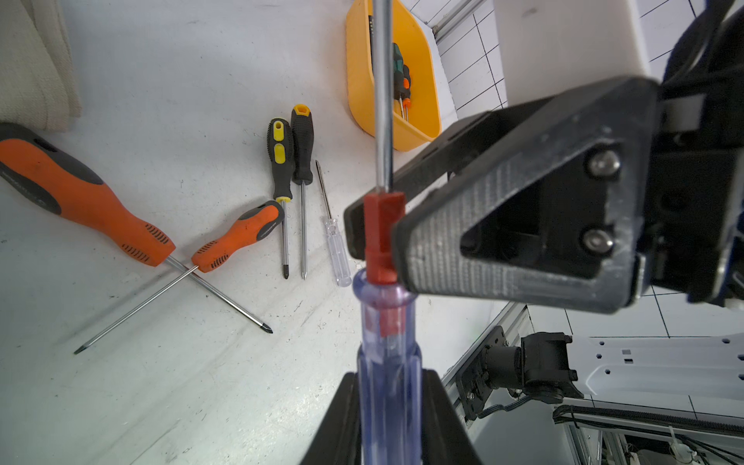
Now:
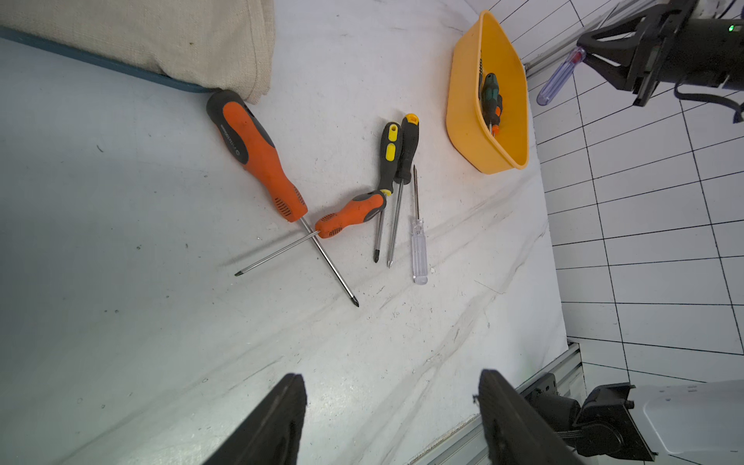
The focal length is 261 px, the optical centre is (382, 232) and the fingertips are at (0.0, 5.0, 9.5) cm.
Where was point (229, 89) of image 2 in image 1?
[6, 121]
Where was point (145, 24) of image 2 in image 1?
out of view
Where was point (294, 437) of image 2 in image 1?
out of view
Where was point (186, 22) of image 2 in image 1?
out of view
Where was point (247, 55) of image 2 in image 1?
[17, 71]
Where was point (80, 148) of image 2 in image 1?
out of view
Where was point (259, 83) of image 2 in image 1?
[55, 106]
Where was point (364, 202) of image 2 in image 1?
[252, 219]
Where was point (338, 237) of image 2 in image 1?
[228, 265]
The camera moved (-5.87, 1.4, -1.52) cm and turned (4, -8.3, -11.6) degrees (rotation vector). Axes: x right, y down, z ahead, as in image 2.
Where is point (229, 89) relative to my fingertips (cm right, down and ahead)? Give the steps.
Match in image 1: (6, 121)
Lens distortion: small
With the camera's turn undone = (6, 121) rotated by (-4, 8.3, 11.6) degrees = (133, 102)
Shift in x = 133 - 229 = -96 px
Pixels from centre = 133 - 382 = -249 px
Depth = (focal length × move right - pixels from centre × move ahead) / shift = (261 × (-5.87) - (-249) × (-1.52)) / (-96) = (-1532.07 - 378.48) / (-96) = -1910.55 / (-96) = 19.9 cm
Right of the camera ≈ -11.7 cm
Down from the camera ≈ -10.3 cm
Offset = (right, down, depth) - fingertips = (-11.7, -10.3, 19.9) - (0.0, 5.0, 9.5) = (-11.7, -15.3, 10.4) cm
If I closed now, would that point be between the fingertips? no
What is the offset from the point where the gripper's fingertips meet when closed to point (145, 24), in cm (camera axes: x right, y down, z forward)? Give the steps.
Match in image 1: out of view, so can't triangulate
Depth ≈ 16.7 cm
Right of the camera ≈ -15.2 cm
Down from the camera ≈ -12.5 cm
Offset = (right, down, depth) - fingertips = (-15.2, -12.5, 16.7) - (0.0, 5.0, 9.5) = (-15.2, -17.5, 7.2) cm
If I closed now, would that point be between the fingertips? no
